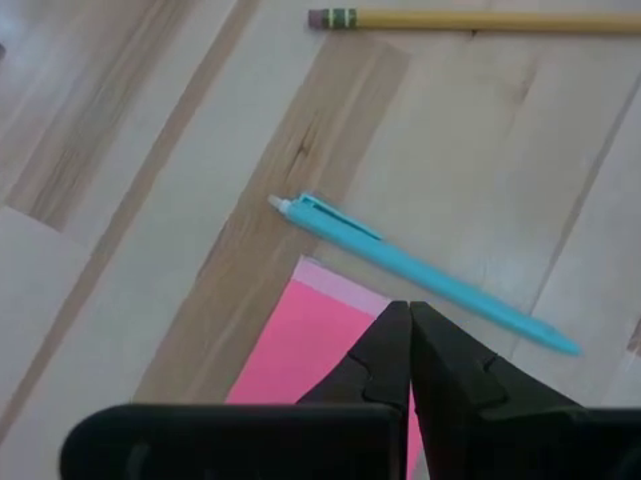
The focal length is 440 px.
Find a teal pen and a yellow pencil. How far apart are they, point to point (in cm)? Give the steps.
Teal pen: at (307, 212), depth ≈ 18.0 cm
Yellow pencil: at (545, 22), depth ≈ 19.2 cm
Difference across the image ≈ 13.5 cm
Depth difference = 19.2 - 18.0 = 1.2 cm
Distance = sqrt(difference across the image^2 + depth difference^2) = sqrt(13.5^2 + 1.2^2) = 13.6 cm
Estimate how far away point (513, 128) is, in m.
0.19
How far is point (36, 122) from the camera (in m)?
0.18
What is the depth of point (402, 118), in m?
0.19
